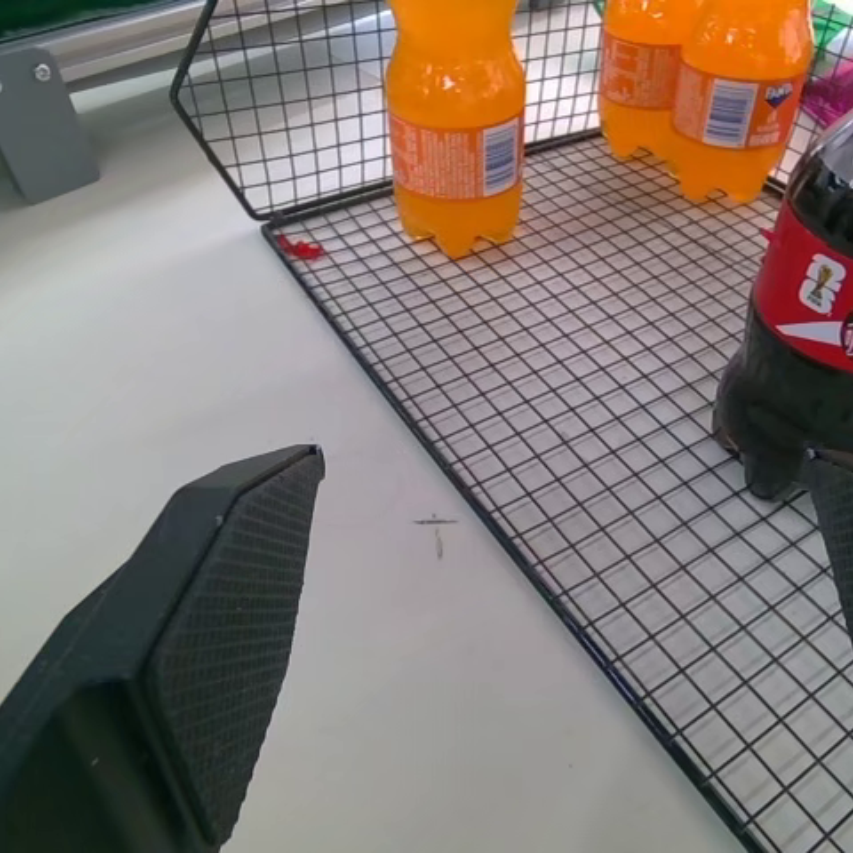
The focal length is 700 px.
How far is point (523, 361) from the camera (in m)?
0.29
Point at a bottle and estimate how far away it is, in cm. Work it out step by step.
Position in the image: (455, 89)
Endpoints: (390, 128), (523, 128)
Span in the image = 523 − 390 = 133 px
Physical span ≈ 5.9 cm
Depth = focal length × physical span / span in the image = 700 × 5.9 / 133 = 31.1 cm
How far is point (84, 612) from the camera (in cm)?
6.2
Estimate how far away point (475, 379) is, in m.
0.28
